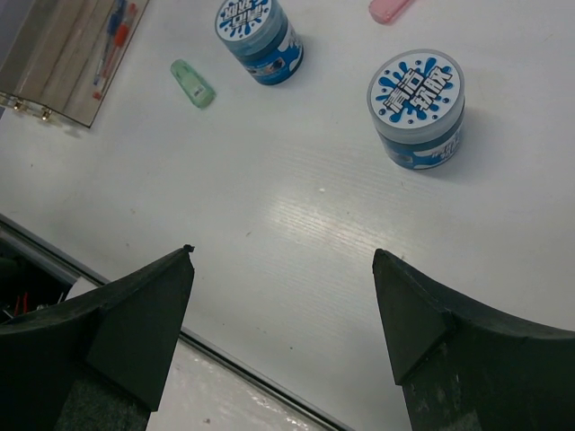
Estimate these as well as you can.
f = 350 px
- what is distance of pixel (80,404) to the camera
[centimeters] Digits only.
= 7
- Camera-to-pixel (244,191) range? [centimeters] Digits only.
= 36
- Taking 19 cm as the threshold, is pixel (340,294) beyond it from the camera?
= yep
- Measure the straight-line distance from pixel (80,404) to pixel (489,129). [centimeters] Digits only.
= 30
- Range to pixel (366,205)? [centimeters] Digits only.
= 30
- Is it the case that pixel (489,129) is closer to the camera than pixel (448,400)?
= nope
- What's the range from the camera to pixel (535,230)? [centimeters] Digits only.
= 25
